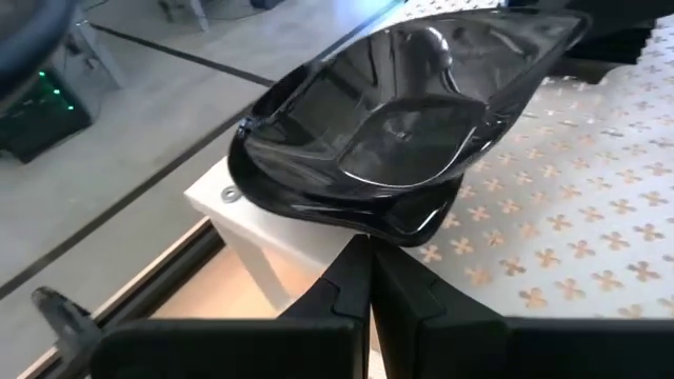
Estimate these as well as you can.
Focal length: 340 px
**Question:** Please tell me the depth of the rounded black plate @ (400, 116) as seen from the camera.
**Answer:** 11.4 cm

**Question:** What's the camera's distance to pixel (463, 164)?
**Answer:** 9.6 cm

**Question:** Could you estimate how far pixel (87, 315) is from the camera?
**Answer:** 26.5 cm

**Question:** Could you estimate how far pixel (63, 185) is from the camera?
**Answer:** 175.2 cm

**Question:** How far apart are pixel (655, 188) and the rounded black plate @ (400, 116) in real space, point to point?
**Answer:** 9.3 cm

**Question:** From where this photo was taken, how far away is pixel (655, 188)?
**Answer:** 11.7 cm

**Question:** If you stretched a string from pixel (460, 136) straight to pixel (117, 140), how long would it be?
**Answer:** 229.6 cm

